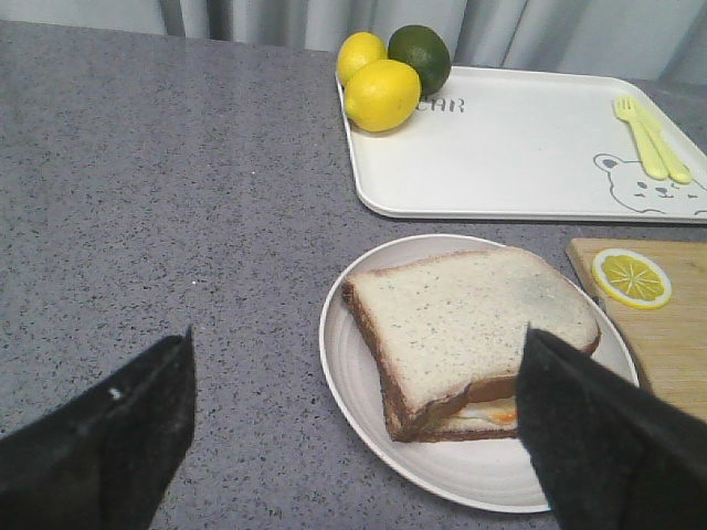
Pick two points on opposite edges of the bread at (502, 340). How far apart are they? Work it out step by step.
True size: about 13.9 cm
Endpoints: (377, 366), (596, 322)
Size in the image = sqrt((596 - 377)^2 + (366 - 322)^2) = 223 px
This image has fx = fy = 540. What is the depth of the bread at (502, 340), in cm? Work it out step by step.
Depth = focal length * true size / size in the image = 540 * 13.9 / 223 = 33.7 cm
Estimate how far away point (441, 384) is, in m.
0.29
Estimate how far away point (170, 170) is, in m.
0.46
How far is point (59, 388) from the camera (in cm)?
30.9
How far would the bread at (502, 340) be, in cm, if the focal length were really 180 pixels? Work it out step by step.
Depth = focal length * true size / size in the image = 180 * 13.9 / 223 = 11.2 cm
